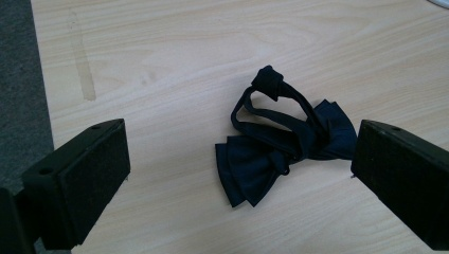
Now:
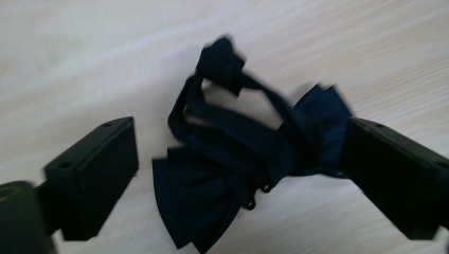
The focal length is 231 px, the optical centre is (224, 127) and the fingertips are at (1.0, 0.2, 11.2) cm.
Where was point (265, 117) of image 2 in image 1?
[294, 115]
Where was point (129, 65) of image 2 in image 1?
[201, 83]
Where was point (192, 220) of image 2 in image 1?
[244, 185]
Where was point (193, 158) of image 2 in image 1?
[245, 143]
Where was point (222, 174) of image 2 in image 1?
[265, 154]
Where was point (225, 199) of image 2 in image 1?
[267, 169]
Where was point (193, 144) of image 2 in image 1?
[247, 132]
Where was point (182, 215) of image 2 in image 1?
[238, 181]
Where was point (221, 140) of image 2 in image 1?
[266, 130]
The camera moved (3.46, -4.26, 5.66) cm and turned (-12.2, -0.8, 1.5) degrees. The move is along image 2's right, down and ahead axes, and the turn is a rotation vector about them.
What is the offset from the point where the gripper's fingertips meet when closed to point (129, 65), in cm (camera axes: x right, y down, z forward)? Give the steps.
In image 1: (201, 83)
Lens distortion: small
Without the rotation = (201, 83) rotated by (12.2, 0.8, -1.5) degrees = (201, 30)
Disparity in x = 201 − 129 = 72 px
Pixels from centre = 201 − 224 = -23 px
Depth = (focal length × move right − pixels from centre × move ahead) / disparity = (231 × 3.46 − (-23) × 5.66) / 72 = (799.26 − (-130.18)) / 72 = 929.44 / 72 = 12.9 cm
Right of the camera = (x − centre x) × depth / focal length = (129 − 224) × 12.9 / 231 = -5.3 cm
Down from the camera = (y − centre y) × depth / focal length = (65 − 127) × 12.9 / 231 = -3.5 cm
From the fingertips = (right, down, depth) − fingertips = (-5.3, -3.5, 12.9) − (1.0, 0.2, 11.2) = (-6.3, -3.7, 1.7) cm
Would closing now pinch that exact spot? no
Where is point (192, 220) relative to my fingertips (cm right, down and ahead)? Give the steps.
In image 1: (244, 185)
Lens distortion: small
Without the rotation = (244, 185) rotated by (12.2, 0.8, -1.5) degrees = (247, 134)
Disparity in y = 134 − 220 = -86 px
Pixels from centre = 134 − 127 = 7 px
Depth = (focal length × move down − pixels from centre × move ahead) / disparity = (231 × (-4.26) − 7 × 5.66) / (-86) = (-984.06 − 39.62) / (-86) = -1023.68 / (-86) = 11.9 cm
Right of the camera = (x − centre x) × depth / focal length = (192 − 224) × 11.9 / 231 = -1.6 cm
Down from the camera = (y − centre y) × depth / focal length = (220 − 127) × 11.9 / 231 = 4.8 cm
From the fingertips = (right, down, depth) − fingertips = (-1.6, 4.8, 11.9) − (1.0, 0.2, 11.2) = (-2.6, 4.6, 0.7) cm
Would closing now pinch that exact spot? no
